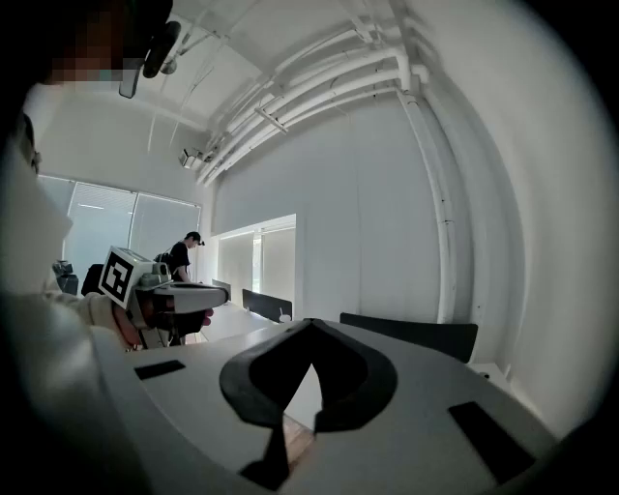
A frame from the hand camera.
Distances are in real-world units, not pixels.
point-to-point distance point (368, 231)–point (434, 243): 422 mm
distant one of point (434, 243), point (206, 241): point (206, 241)
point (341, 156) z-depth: 1122 mm
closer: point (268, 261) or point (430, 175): point (430, 175)
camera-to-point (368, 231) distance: 956 mm
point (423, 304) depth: 722 mm
